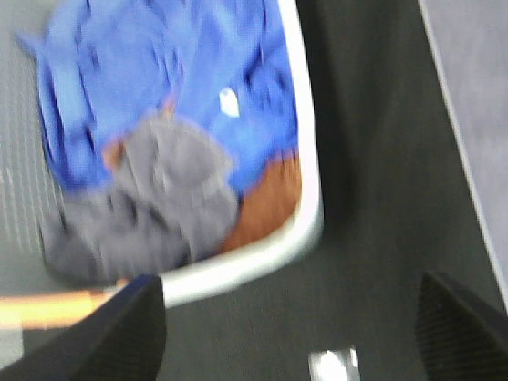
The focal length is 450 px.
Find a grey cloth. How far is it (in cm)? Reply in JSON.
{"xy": [156, 194], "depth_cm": 41.3}
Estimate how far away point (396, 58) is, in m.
0.472
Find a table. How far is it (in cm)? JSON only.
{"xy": [383, 171], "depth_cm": 45.0}
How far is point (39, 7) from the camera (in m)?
0.458
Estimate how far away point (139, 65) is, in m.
0.435
